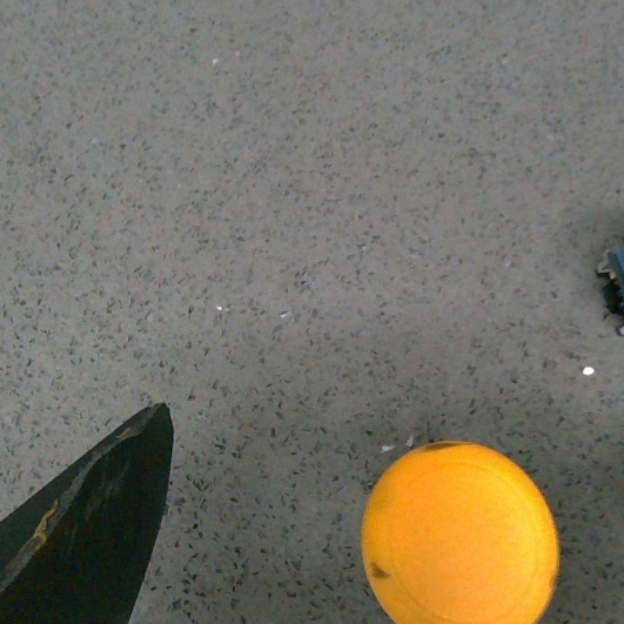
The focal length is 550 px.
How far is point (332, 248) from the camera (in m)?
0.218
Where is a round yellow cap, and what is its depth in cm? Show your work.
Location: (460, 533)
Opposite edges: (361, 532), (557, 532)
Apparent size = 557 - 361 = 196 px
Physical size ~ 3.7 cm
Depth = focal length * physical size / apparent size = 550 * 3.7 / 196 = 10.4 cm
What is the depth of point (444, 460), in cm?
10.7
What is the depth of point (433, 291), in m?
0.209
